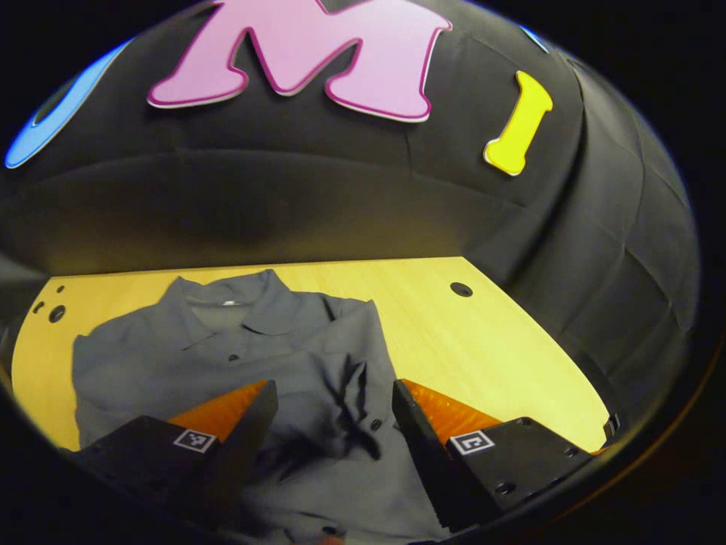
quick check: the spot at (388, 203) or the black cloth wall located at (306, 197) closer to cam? The black cloth wall located at (306, 197).
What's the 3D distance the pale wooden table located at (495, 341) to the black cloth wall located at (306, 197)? 41.8 centimeters.
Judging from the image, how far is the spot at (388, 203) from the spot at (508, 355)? 36.5 centimeters.
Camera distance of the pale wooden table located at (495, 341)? 37.6 centimeters.
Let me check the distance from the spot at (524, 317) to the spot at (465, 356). 24.2 centimeters.
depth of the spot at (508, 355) 34.8 centimeters.
